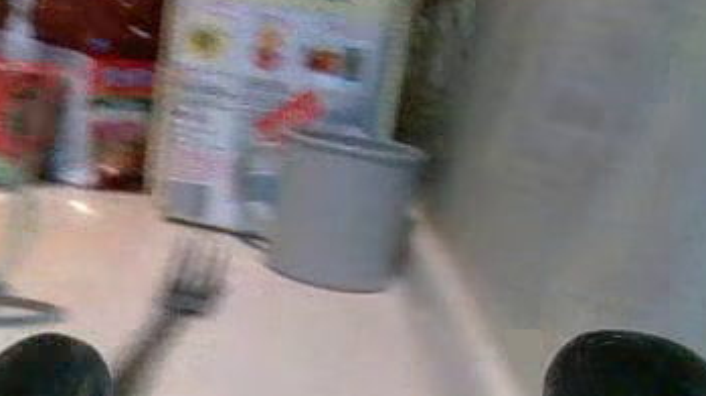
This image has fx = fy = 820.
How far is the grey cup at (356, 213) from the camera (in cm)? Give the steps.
True span ≈ 7.9 cm
Opposite edges: (278, 199), (409, 223)
Apparent span = √((409 - 278)² + (223 - 199)²) = 133 px
Distance from the camera = focal length × true span / apparent span = 820 × 7.9 / 133 = 48.7 cm
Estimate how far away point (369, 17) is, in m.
0.483
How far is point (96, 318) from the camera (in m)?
0.350
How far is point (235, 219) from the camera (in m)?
0.534
